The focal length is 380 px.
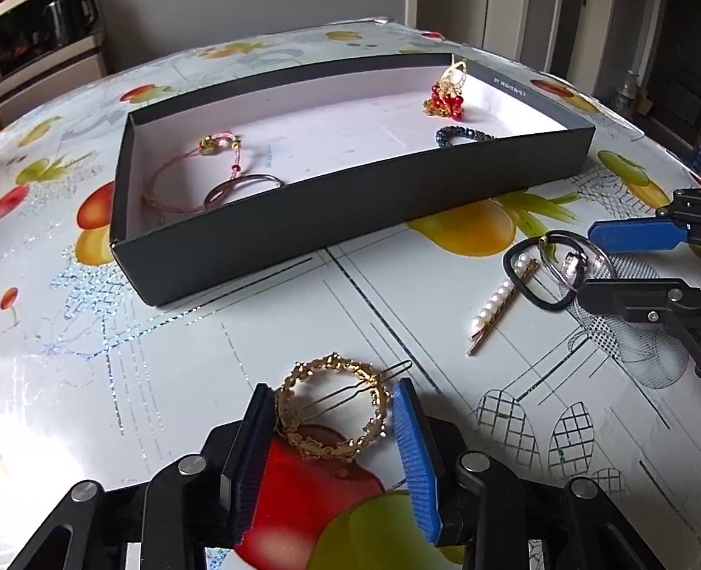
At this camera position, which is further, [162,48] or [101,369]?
[162,48]

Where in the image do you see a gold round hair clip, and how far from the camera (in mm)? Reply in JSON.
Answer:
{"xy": [332, 409], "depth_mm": 125}

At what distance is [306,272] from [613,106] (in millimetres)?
3805

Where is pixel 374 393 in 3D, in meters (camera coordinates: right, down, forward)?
(0.009, 0.038, 0.127)

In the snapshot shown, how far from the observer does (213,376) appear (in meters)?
0.133

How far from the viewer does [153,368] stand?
0.441 ft

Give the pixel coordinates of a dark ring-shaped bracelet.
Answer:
[245, 187]

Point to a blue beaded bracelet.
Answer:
(464, 134)

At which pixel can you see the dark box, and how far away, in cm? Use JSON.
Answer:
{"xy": [335, 203], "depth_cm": 15.9}

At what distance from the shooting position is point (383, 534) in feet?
0.316

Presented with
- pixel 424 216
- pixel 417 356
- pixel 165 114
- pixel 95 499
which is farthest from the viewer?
pixel 165 114

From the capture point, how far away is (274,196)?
142 millimetres

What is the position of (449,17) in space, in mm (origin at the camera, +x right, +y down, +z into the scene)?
(606, -1606, 1770)

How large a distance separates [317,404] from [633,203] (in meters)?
0.263

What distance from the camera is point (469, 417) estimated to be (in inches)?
4.81

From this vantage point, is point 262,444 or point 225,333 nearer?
point 262,444

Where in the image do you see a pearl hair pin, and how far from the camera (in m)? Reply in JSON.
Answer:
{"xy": [497, 305], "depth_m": 0.149}

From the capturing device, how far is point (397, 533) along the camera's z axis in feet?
0.316

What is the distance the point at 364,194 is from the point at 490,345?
8.4 centimetres

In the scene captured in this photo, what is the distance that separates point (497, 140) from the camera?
17.3cm

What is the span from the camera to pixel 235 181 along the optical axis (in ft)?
0.681

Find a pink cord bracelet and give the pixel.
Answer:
(190, 177)

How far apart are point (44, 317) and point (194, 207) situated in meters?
0.107
